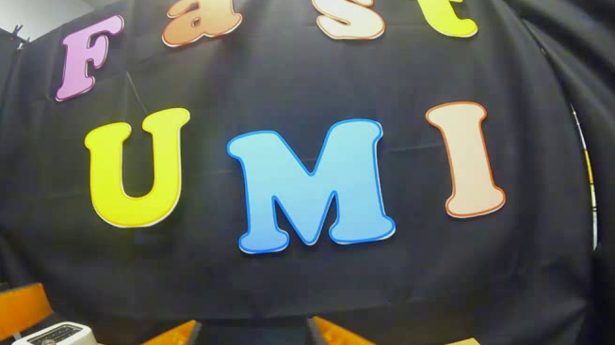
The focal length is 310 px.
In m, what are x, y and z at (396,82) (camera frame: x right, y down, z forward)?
(0.219, -0.245, 0.675)

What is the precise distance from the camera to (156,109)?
66.8cm

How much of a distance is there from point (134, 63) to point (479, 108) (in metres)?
0.916

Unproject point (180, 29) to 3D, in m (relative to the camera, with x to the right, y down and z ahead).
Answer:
(-0.332, -0.472, 0.707)

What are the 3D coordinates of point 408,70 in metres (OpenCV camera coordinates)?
(0.257, -0.286, 0.677)

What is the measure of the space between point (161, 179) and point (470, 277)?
31.15 inches

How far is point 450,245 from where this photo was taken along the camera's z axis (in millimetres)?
622

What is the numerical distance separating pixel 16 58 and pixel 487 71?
1.522 m

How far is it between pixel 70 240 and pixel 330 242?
68.1 cm

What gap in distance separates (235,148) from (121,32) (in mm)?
588

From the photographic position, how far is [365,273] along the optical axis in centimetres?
62.1

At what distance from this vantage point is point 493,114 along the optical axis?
65.0 centimetres

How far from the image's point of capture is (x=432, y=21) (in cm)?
69.3

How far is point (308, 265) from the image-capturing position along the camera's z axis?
2.050 feet

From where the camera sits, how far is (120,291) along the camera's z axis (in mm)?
600

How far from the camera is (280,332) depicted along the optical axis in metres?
0.502

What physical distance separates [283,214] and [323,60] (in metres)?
0.426

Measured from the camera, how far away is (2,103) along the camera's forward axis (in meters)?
0.594
